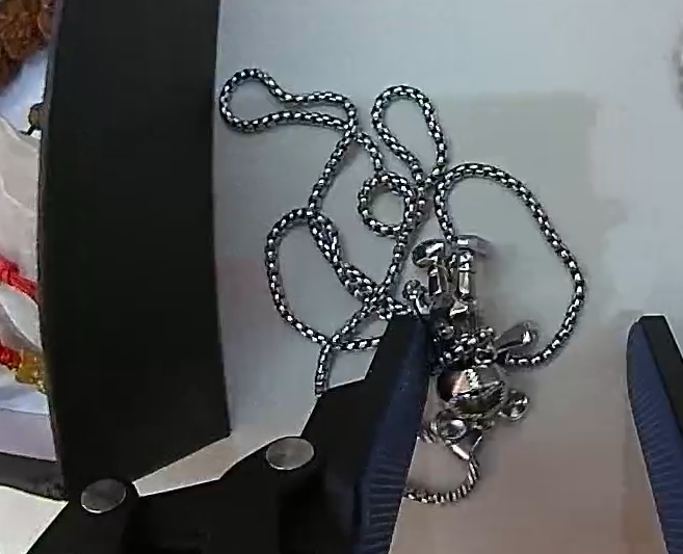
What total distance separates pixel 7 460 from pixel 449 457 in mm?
88

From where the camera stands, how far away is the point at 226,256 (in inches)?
5.75

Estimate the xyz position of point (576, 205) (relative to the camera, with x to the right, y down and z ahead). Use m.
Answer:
(0.047, -0.014, 0.123)

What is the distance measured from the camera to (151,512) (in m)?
0.085

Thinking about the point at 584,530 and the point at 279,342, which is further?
the point at 279,342

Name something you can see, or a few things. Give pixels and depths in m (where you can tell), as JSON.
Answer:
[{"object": "silver chain necklace", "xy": [415, 215]}, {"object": "black box", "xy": [134, 174], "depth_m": 0.114}]

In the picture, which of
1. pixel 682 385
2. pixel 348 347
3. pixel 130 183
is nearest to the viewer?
pixel 682 385

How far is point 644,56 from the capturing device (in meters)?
0.119

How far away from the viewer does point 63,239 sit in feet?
0.308

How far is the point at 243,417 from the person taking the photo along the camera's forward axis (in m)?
0.144

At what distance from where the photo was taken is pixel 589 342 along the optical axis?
0.122 meters

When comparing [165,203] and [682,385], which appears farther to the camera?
[165,203]

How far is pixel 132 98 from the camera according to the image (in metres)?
0.113

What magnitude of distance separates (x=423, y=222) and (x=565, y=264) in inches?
1.20

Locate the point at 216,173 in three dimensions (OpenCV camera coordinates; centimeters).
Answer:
(-3.0, -2.3, 14.7)

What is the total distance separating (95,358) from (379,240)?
65 mm

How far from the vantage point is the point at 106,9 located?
0.102 m

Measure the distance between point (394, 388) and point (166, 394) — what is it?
0.153 feet
